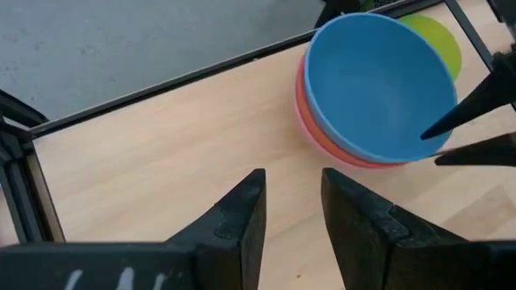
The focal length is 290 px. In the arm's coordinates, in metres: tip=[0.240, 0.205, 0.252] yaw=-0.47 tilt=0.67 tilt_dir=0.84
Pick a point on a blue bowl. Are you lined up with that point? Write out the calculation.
Blue bowl: pixel (378, 81)
Spot straight below the gripper: (242, 207)
Gap right in the image ≈ 0.139 m
Gap up in the image ≈ 0.132 m
Image right, in the arm's axes = (cos(yaw), sin(yaw)) = (cos(-0.47), sin(-0.47)) = (0.892, -0.453)
Image up, in the arm's axes = (-sin(yaw), cos(yaw)) = (0.453, 0.892)
Move = gap right * image right + gap up * image up = 0.139 * (0.892, -0.453) + 0.132 * (0.453, 0.892) = (0.184, 0.055) m
Target = tip + move = (0.240, 0.205) + (0.184, 0.055) = (0.424, 0.260) m
Distance to move = sqrt(0.184^2 + 0.055^2) = 0.192 m
Lined up (within 0.02 m)? 0.192 >= 0.02, so no
